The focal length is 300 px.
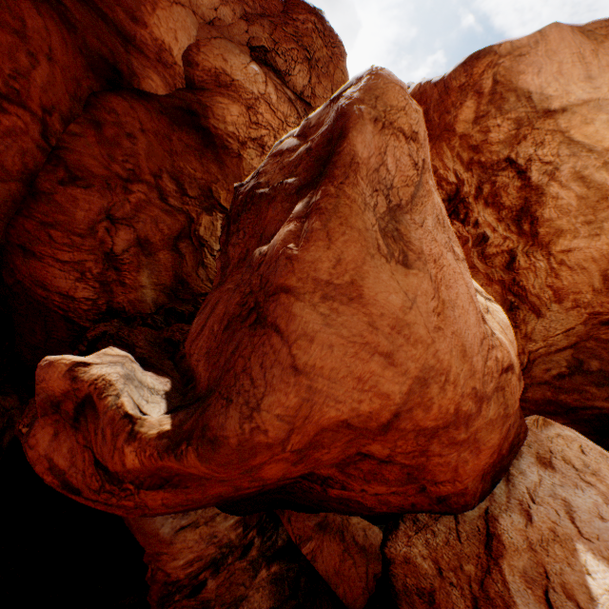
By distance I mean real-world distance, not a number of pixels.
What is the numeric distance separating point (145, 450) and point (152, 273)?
9.94m

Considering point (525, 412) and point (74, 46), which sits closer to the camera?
point (74, 46)

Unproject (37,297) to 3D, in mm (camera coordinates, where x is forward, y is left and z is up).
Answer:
(11648, 10211, 273)

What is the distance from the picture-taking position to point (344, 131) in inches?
198

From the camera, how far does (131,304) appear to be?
1252cm

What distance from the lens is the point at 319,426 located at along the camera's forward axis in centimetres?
409

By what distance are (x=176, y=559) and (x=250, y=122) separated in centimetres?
1729

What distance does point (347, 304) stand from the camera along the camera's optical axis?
4188 mm

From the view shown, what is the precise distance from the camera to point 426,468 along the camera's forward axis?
5465mm

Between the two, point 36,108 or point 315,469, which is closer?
point 315,469

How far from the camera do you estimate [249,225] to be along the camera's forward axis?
6.13 m

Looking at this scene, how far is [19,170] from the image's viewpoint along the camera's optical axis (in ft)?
36.4

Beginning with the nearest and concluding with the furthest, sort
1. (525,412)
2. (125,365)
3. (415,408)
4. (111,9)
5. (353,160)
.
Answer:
(415,408) < (353,160) < (125,365) < (111,9) < (525,412)

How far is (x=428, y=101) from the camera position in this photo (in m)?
17.4

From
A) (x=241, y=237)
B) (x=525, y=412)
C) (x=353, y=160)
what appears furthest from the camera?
(x=525, y=412)

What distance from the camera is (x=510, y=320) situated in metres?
15.7

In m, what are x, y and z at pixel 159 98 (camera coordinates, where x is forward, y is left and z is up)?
(12.66, 6.03, 8.56)

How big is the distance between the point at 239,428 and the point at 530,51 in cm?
1999

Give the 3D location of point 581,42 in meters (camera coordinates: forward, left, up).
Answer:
(13.82, -12.59, 11.90)

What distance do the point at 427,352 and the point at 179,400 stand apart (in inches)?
182

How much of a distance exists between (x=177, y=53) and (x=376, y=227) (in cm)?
1444

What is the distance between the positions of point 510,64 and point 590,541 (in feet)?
60.0

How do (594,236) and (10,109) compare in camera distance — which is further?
(594,236)
